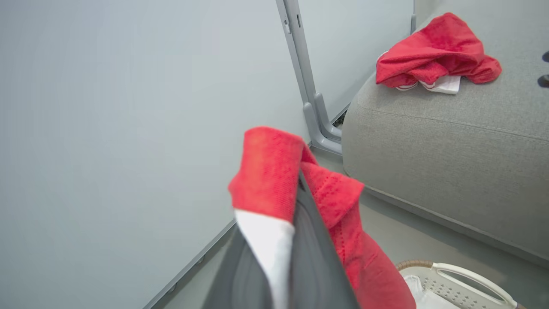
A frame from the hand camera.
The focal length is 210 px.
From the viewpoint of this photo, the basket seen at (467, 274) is 0.321 metres away.
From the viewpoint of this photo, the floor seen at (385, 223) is 0.557 metres away.
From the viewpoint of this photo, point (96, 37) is 0.344 metres away.
